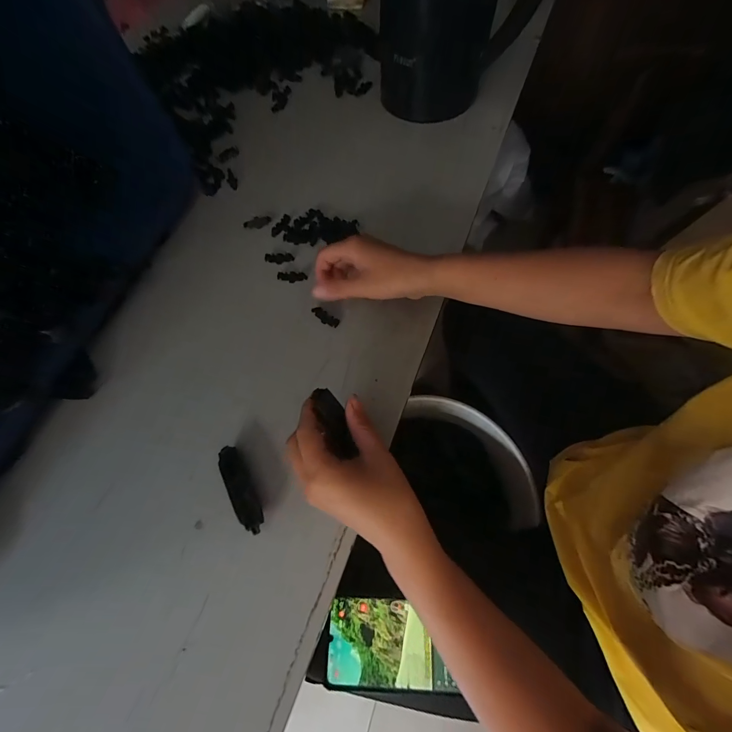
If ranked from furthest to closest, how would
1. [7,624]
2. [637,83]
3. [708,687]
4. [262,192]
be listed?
[637,83] → [262,192] → [7,624] → [708,687]

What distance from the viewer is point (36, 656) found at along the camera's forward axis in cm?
26.6

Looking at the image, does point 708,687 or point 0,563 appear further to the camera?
point 0,563

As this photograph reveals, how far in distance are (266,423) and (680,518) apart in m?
0.343

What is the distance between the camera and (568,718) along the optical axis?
0.223 meters

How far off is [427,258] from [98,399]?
374 mm

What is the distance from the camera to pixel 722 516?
219 mm

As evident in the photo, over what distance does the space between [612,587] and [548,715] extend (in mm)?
150

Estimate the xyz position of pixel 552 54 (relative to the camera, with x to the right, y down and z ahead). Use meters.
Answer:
(0.368, -0.616, 0.666)

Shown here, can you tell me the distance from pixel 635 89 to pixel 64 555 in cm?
119.8

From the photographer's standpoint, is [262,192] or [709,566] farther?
[262,192]

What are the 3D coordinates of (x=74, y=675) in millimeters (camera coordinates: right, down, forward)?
(-223, 237, 257)

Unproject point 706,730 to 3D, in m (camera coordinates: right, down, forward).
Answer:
(0.198, 0.212, 0.196)

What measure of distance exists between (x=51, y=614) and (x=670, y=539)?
19.17 inches

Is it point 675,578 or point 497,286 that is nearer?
point 675,578

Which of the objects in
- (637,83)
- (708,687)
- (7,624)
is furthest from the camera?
(637,83)

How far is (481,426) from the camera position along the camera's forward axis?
546 millimetres

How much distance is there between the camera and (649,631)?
0.264 metres

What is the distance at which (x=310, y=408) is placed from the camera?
26.5 cm

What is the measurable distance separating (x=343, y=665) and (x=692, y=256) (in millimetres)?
472

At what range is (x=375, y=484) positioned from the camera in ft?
0.775

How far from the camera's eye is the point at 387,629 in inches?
13.65

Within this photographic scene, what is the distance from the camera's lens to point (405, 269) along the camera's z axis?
319 mm
